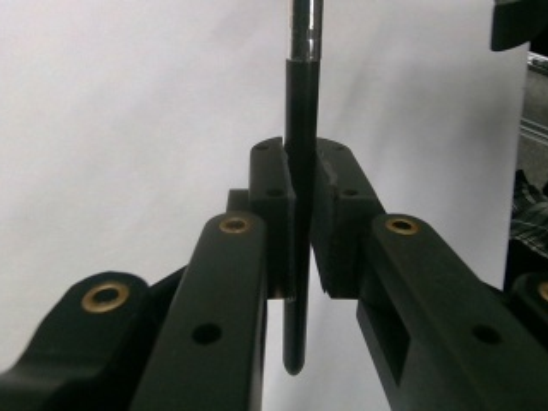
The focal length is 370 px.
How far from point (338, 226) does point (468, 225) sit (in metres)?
0.17

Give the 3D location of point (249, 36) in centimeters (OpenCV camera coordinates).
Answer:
(-2.0, -13.3, 29.3)

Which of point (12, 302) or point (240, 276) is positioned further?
point (12, 302)

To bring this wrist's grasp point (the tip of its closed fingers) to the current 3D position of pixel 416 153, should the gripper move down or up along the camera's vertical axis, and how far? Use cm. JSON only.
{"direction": "up", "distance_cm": 3.0}

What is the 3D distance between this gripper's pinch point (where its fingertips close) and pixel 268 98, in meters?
0.17

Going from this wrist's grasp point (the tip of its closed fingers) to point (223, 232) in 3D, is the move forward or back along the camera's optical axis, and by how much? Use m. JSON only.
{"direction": "back", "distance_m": 0.031}

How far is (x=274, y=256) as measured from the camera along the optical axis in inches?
3.40

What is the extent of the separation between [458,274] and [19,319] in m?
0.18

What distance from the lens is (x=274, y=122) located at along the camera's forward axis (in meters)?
0.25

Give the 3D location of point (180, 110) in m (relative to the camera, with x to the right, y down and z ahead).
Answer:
(-0.061, -0.062, 0.244)

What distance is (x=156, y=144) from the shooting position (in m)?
0.23

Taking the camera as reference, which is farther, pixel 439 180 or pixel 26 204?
pixel 439 180

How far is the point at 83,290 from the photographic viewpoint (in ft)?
0.21

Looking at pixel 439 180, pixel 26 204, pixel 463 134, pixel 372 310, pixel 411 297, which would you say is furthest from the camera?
pixel 463 134

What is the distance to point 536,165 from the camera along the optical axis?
1.09 metres

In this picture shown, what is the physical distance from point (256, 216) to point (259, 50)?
238mm

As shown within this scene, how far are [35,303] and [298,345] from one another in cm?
12.8

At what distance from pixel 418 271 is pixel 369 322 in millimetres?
23

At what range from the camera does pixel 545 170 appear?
42.64 inches

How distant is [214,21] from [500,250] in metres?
0.26

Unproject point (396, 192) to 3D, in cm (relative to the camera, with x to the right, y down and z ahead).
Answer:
(7.5, -0.8, 22.7)

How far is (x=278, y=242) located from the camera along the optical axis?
0.280 feet

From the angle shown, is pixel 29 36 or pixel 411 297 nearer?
pixel 411 297

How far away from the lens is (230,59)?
10.84 inches

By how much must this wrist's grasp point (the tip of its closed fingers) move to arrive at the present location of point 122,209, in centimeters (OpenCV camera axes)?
(-8.7, 0.7, 9.3)

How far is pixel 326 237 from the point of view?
0.09 m

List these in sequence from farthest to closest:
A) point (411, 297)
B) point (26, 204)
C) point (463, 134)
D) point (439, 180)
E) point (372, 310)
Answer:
point (463, 134), point (439, 180), point (26, 204), point (372, 310), point (411, 297)
